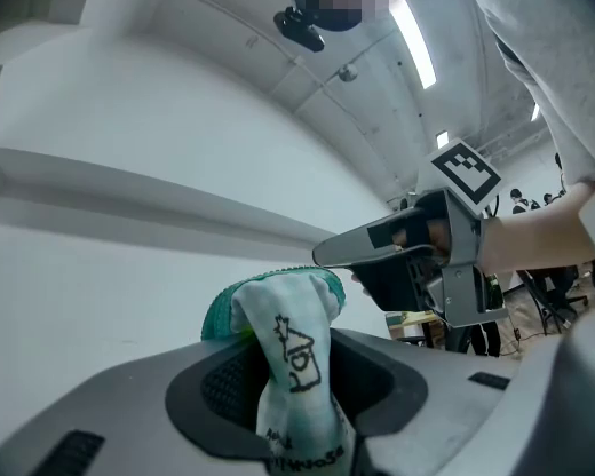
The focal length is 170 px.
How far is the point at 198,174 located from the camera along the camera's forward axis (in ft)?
1.759

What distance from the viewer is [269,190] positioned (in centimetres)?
78.9

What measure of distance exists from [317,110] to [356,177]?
1.167 meters

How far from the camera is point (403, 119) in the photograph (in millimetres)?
2322

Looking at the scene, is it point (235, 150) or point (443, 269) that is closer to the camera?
point (443, 269)

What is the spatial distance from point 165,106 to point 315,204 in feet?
3.064

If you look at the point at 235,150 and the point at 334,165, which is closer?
the point at 235,150

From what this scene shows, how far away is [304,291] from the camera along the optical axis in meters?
0.094

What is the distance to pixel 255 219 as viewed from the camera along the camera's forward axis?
749mm

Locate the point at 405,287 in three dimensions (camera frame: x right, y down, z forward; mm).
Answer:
(113, 51, 160)

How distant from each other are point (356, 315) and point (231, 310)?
4.240 feet

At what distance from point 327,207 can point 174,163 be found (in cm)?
94.1

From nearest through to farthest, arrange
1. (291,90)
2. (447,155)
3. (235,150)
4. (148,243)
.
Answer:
(447,155) → (148,243) → (235,150) → (291,90)

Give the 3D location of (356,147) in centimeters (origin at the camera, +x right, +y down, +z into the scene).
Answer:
(92.9, -144.4, 250.0)

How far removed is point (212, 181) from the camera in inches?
22.43

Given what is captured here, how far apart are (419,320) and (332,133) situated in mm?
2503

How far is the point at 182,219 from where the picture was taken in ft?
1.915

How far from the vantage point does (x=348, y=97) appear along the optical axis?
194.1cm

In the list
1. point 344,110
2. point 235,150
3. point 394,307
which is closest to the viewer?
point 394,307

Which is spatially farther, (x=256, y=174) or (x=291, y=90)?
(x=291, y=90)

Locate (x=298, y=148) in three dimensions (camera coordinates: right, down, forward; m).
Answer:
(0.006, -0.737, 1.334)

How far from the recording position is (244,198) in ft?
2.125

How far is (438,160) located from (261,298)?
177 millimetres
